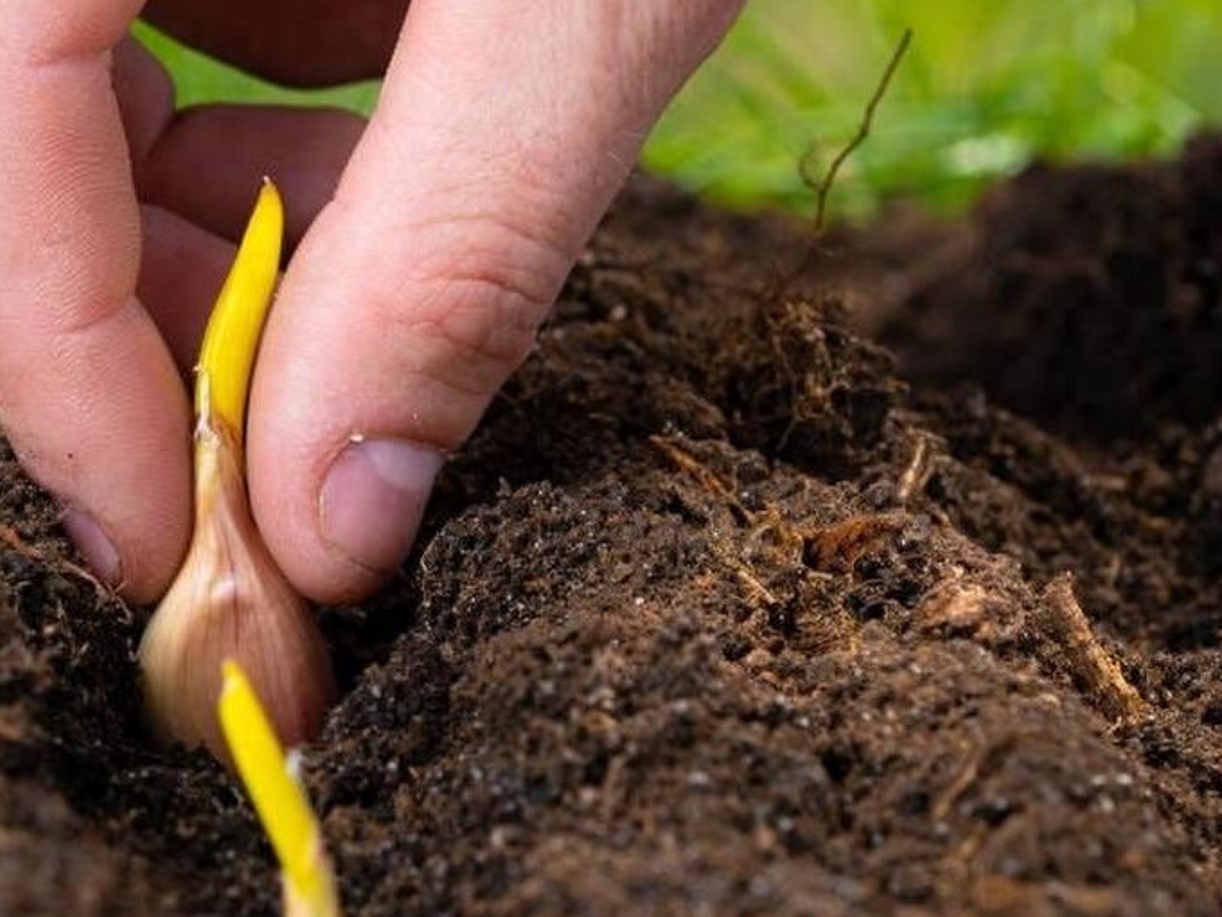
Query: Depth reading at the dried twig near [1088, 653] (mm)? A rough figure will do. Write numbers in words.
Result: Three hundred eighty-seven millimetres
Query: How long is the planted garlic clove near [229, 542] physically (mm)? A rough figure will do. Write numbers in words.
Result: Fifty-eight millimetres
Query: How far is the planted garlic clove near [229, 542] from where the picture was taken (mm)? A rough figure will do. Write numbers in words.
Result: Three hundred ninety-five millimetres
